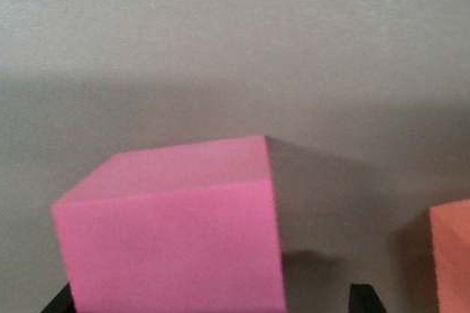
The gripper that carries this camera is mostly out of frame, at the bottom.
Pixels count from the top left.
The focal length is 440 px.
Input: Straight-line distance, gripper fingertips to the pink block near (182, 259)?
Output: 5.9 cm
